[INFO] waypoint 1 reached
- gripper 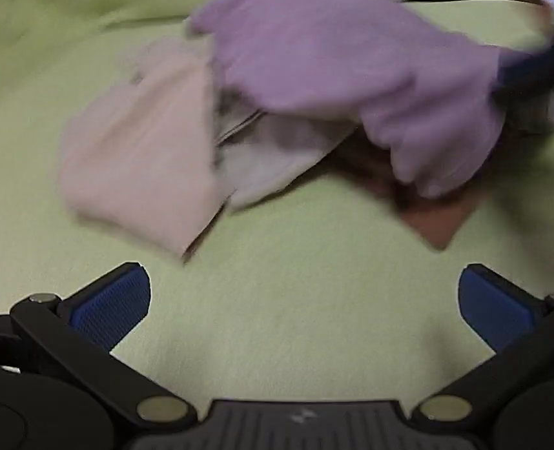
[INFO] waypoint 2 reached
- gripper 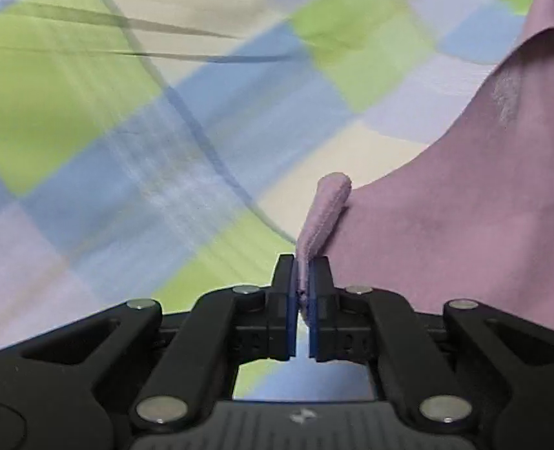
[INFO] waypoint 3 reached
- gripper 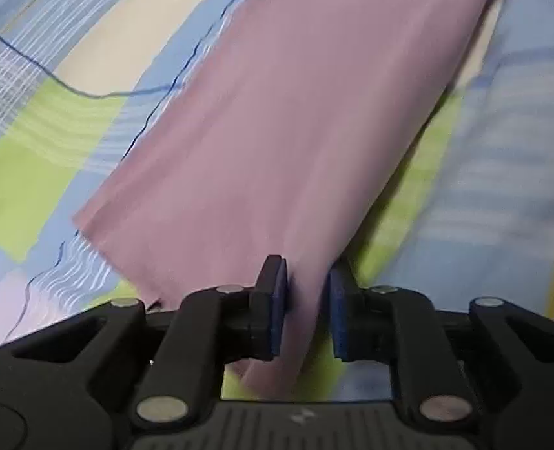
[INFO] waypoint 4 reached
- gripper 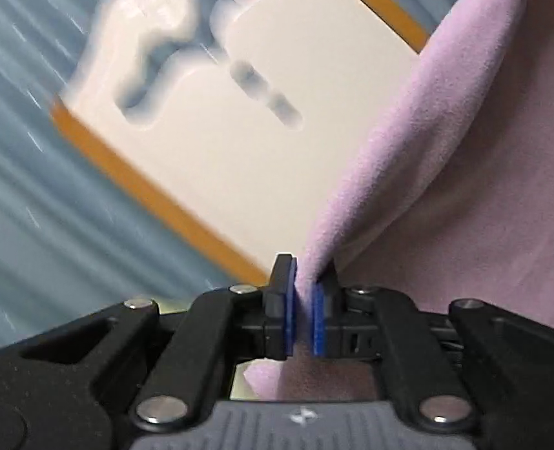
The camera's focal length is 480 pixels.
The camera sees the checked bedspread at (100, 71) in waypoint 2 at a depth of 40.6 cm.
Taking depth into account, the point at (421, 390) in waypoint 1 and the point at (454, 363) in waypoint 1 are 1.9 cm apart.
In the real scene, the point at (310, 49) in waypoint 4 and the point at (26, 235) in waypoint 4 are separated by 94.7 cm, point to point.
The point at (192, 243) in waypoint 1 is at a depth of 25.5 cm.
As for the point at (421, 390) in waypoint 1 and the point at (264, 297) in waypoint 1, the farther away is the point at (264, 297) in waypoint 1.
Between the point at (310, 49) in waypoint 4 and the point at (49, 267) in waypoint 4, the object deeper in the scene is the point at (49, 267) in waypoint 4.
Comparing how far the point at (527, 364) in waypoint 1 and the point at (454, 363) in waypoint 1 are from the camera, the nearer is the point at (527, 364) in waypoint 1.
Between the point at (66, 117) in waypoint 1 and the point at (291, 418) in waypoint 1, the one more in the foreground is the point at (291, 418) in waypoint 1.
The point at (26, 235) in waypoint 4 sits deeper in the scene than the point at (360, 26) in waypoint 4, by 59.8 cm.
